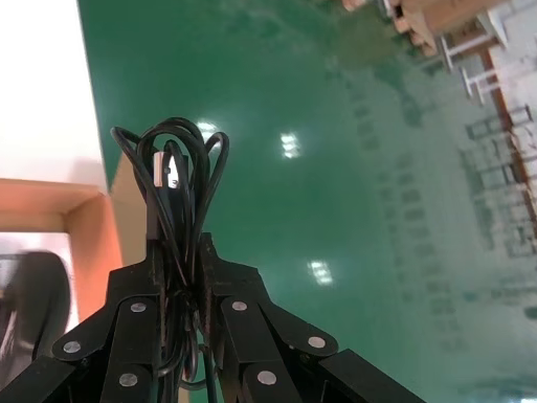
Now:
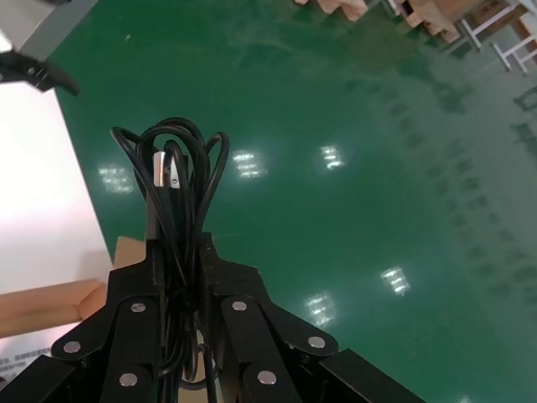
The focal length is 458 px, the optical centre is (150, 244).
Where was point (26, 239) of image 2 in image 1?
[18, 130]
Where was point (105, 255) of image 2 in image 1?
[101, 175]
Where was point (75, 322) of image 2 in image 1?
[59, 233]
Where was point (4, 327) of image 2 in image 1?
out of view
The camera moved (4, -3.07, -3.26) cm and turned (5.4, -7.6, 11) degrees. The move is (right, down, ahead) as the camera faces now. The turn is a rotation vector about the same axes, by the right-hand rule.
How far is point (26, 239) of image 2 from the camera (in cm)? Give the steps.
In image 1: (18, 130)
Lens distortion: small
With the camera's turn undone = (18, 130) rotated by (-5.4, 7.6, -11) degrees = (69, 198)
Parallax in x = 69 - 26 = 43 px
Pixels from centre = 69 - 150 = -81 px
Depth = (focal length · move right - pixels from centre · move ahead) / parallax = (458 · 4 - (-81) · (-3.26)) / 43 = (1832 - 264.06) / 43 = 1567.94 / 43 = 36.5 cm
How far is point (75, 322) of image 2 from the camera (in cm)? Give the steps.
In image 1: (59, 233)
Lens distortion: small
With the camera's turn undone = (59, 233) rotated by (-5.4, 7.6, -11) degrees = (124, 287)
Parallax in x = 124 - 75 = 49 px
Pixels from centre = 124 - 150 = -26 px
Depth = (focal length · move right - pixels from centre · move ahead) / parallax = (458 · 4 - (-26) · (-3.26)) / 49 = (1832 - 84.76) / 49 = 1747.24 / 49 = 35.7 cm
